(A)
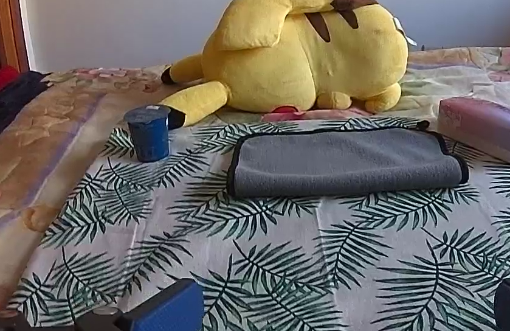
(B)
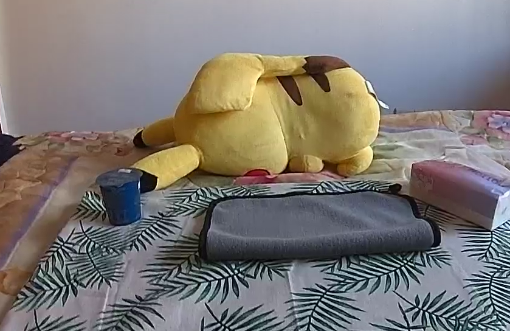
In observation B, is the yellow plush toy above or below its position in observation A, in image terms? Below.
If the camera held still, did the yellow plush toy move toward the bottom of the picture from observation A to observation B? Yes.
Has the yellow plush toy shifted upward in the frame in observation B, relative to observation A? No.
